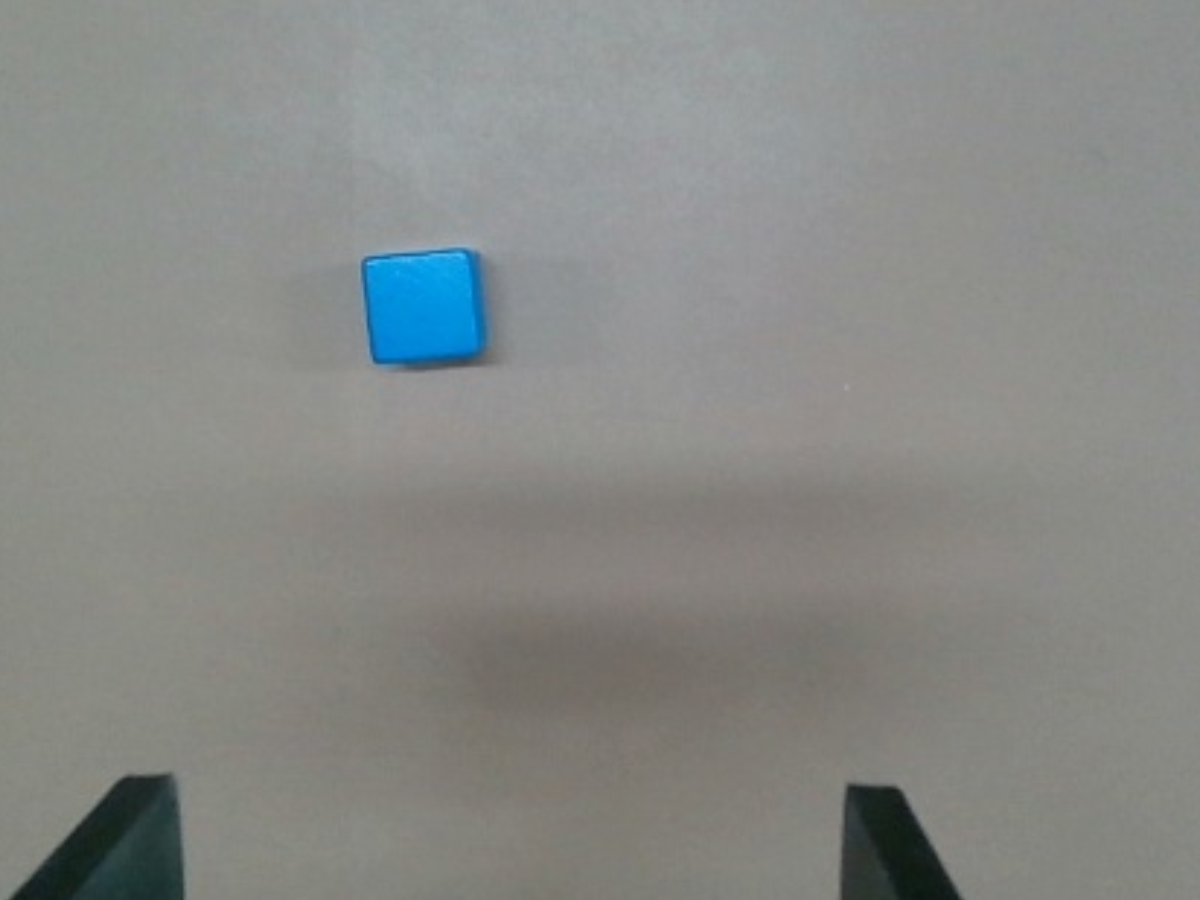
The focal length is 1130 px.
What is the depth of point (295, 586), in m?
0.584
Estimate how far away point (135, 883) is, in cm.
13.5
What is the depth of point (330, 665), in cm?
58.9
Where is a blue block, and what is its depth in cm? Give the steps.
Location: (423, 298)
Endpoints: (368, 312), (481, 302)
Apparent size = √((481 − 368)² + (312 − 302)²) = 113 px
Actual size ≈ 5.2 cm
Depth = focal length × actual size / apparent size = 1130 × 5.2 / 113 = 52.0 cm
